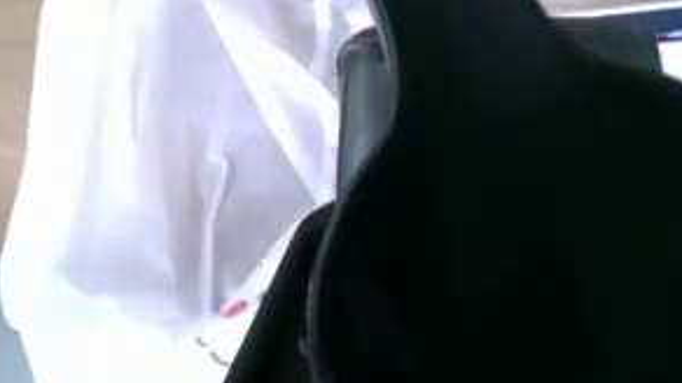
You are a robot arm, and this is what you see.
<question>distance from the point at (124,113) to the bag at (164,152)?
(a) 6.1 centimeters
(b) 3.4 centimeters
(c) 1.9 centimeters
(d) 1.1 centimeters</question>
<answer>b</answer>
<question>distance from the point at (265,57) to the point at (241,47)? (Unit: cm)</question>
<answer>2.2 centimeters</answer>
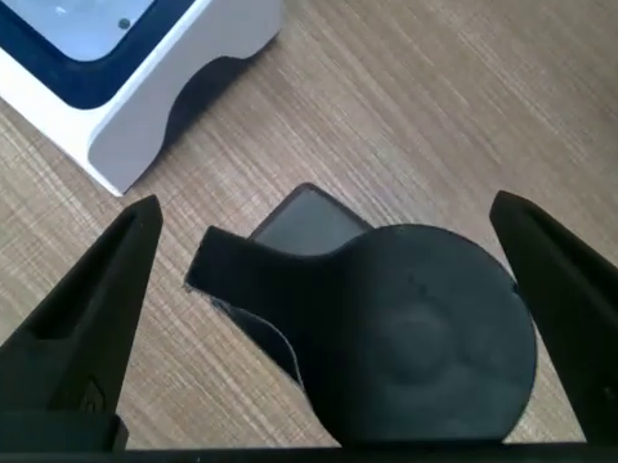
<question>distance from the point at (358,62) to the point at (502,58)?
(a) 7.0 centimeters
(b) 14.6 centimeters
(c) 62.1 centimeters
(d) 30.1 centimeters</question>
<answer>a</answer>
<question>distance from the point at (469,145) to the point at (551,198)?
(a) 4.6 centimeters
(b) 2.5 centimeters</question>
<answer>a</answer>
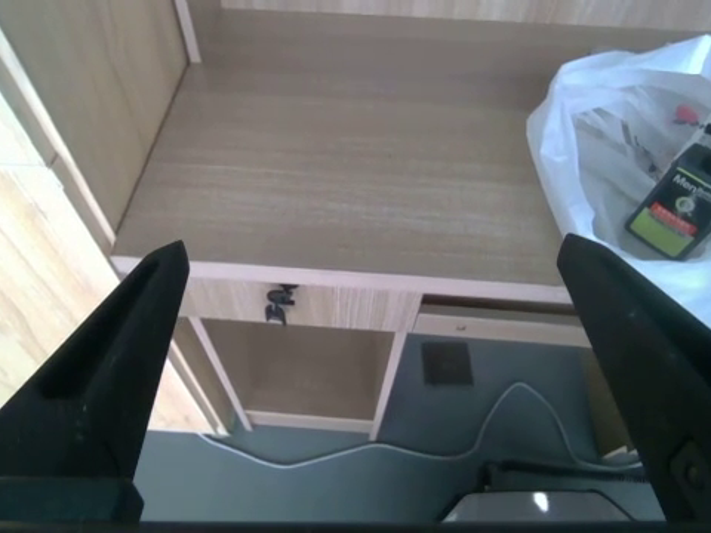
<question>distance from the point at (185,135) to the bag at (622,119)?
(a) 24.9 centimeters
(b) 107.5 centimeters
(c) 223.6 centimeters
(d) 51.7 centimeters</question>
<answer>d</answer>
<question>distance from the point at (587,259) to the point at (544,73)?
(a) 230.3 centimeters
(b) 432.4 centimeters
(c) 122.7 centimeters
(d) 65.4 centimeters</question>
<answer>d</answer>
